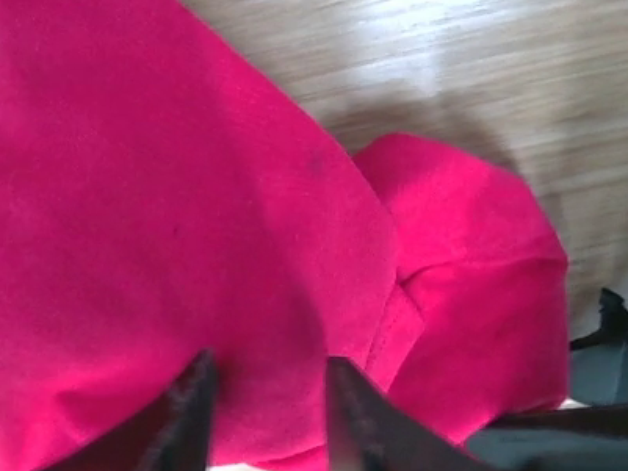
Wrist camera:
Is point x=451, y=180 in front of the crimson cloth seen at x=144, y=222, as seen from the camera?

no

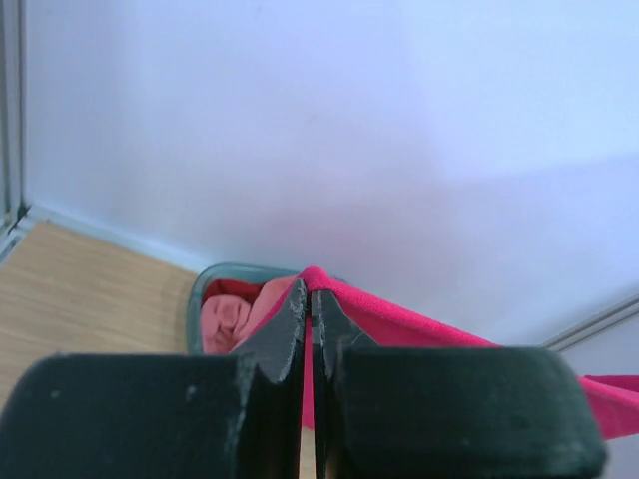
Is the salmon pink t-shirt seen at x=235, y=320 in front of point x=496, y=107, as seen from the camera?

no

